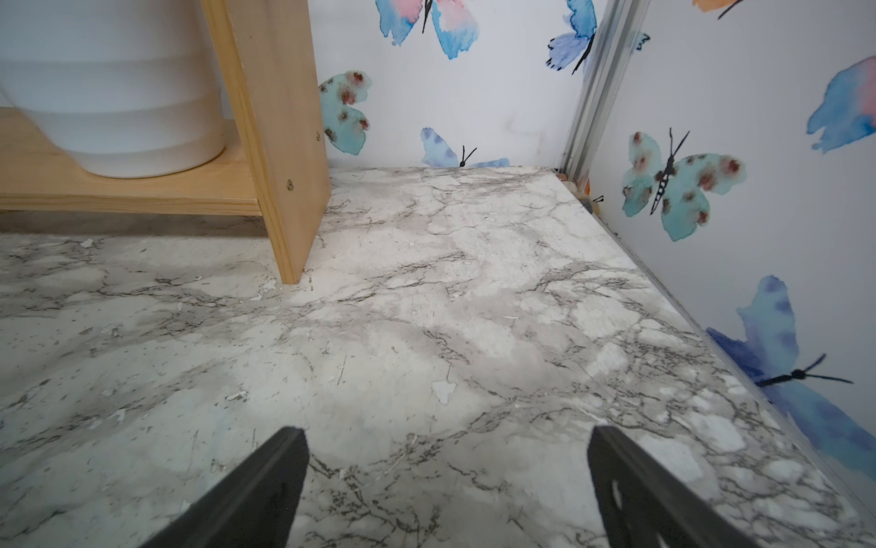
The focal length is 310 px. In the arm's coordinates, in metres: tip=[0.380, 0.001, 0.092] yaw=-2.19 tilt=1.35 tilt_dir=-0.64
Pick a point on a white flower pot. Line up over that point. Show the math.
White flower pot: pixel (105, 65)
Where the gripper would land: (429, 527)
Gap right in the picture ~ -0.186 m
Gap up in the picture ~ 0.150 m
Picture right, in the arm's axes = (cos(yaw), sin(yaw)) = (cos(-2.19), sin(-2.19)) = (-0.580, -0.814)
Picture up, in the arm's axes = (-sin(yaw), cos(yaw)) = (0.814, -0.580)
Move = gap right * picture right + gap up * picture up = -0.186 * (-0.580, -0.814) + 0.150 * (0.814, -0.580) = (0.230, 0.064) m
Goal = tip + move = (0.380, 0.001) + (0.230, 0.064) = (0.610, 0.065) m
Distance to move = sqrt(0.230**2 + 0.064**2) = 0.239 m
Already lined up (within 0.02 m)? 0.239 >= 0.02, so no
